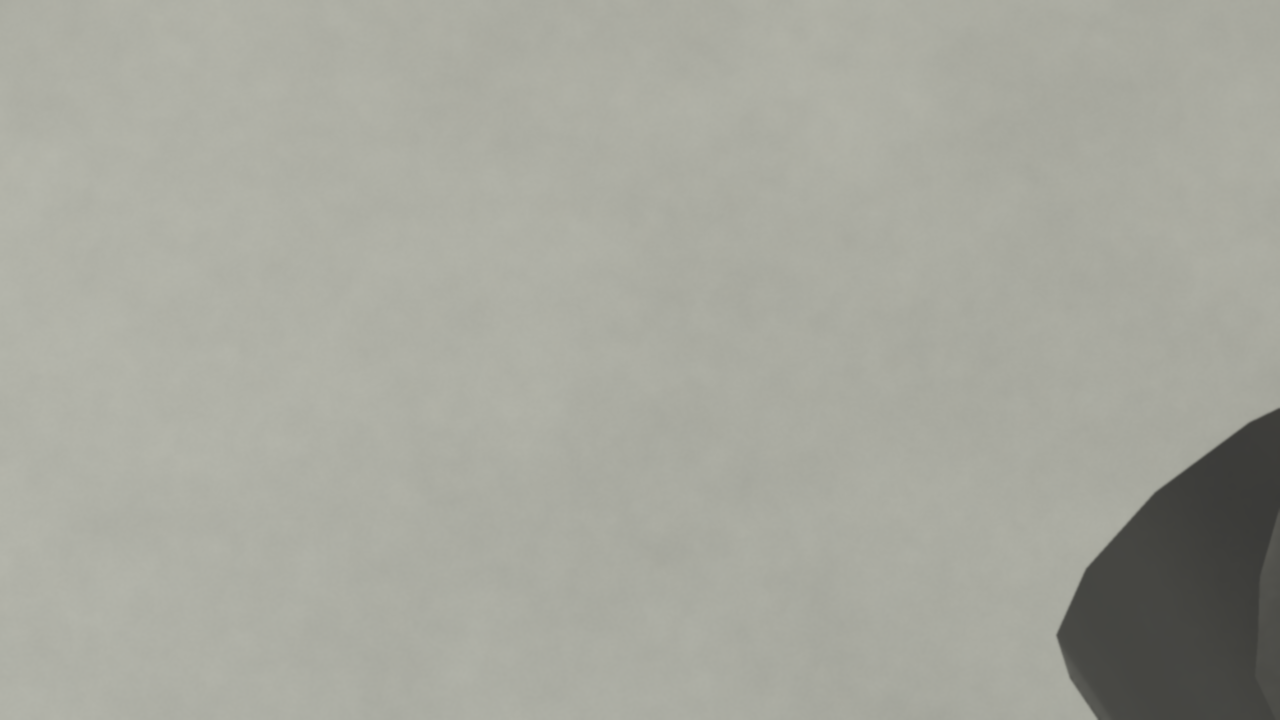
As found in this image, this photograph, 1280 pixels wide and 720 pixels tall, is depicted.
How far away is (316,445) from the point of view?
41.24 inches

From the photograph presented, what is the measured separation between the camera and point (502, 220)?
3.536 ft

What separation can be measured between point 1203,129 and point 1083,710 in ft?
0.49

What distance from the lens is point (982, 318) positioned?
3.487 ft

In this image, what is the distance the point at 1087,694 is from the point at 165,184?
1.034ft

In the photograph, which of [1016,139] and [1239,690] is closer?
[1239,690]

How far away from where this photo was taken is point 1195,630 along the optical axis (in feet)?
2.65

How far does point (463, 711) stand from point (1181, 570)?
0.24 metres

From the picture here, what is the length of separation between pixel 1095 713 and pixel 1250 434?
6.5 cm

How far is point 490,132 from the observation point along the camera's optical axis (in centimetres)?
109.0

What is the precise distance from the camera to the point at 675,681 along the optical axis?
1016 millimetres

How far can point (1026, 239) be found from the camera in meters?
1.07

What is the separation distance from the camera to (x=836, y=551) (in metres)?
1.03

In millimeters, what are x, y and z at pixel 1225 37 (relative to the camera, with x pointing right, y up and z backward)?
(130, 72, -1102)

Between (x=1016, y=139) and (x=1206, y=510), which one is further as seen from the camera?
(x=1016, y=139)

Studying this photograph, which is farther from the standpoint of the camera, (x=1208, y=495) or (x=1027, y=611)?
(x=1027, y=611)

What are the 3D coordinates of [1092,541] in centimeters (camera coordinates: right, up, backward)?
(9.4, -3.8, -103.3)

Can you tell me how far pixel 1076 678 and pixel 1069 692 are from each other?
0.557 feet

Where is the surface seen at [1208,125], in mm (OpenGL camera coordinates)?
(125, 52, -1089)

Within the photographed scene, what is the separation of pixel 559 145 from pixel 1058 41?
11.4 centimetres

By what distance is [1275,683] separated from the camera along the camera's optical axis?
2.595 feet
